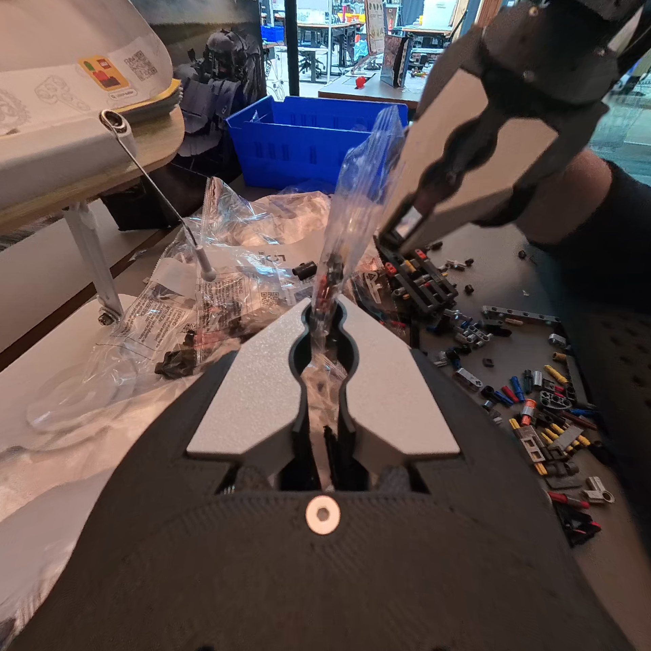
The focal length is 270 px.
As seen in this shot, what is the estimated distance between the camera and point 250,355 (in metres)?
0.09

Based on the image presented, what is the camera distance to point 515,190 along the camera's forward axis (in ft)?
0.45

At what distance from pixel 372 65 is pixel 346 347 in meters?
2.71

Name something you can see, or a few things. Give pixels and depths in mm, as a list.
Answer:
- instruction stand (91, 246): 190 mm
- blue bin (303, 148): 434 mm

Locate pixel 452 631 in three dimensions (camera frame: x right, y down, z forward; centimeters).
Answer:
(1.7, 4.2, 3.7)

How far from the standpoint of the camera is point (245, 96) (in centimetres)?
50.3

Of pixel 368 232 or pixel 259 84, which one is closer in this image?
pixel 368 232

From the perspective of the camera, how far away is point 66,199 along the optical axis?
140mm

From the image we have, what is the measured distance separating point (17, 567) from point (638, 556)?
1.215 ft

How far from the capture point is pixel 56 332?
0.27 metres

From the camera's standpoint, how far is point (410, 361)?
90mm

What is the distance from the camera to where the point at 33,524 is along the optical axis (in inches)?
6.65

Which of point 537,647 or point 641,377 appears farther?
point 641,377

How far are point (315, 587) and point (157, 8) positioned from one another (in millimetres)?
521

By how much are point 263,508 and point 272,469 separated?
2.1 centimetres

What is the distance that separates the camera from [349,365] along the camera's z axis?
0.337 ft

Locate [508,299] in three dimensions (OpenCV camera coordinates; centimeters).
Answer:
(21.6, -3.1, 32.2)

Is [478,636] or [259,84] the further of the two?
[259,84]
